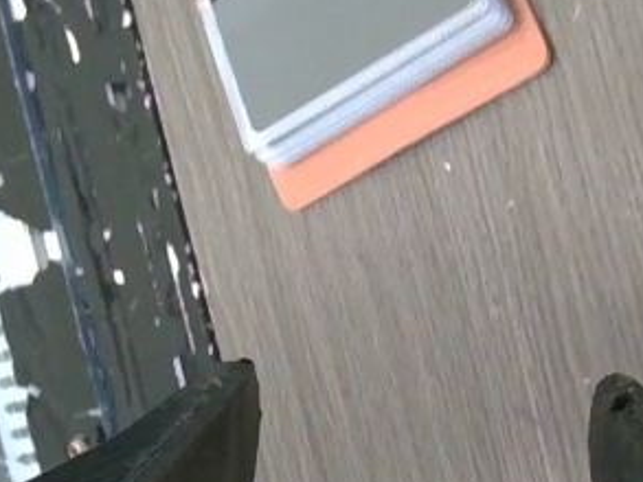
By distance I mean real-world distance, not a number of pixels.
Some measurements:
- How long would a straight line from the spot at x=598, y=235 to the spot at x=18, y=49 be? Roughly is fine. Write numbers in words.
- Ten inches
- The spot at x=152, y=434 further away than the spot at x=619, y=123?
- No
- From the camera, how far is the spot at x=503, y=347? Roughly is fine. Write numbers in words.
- Eleven inches
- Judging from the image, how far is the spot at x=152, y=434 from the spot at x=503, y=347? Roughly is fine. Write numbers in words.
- Seven inches
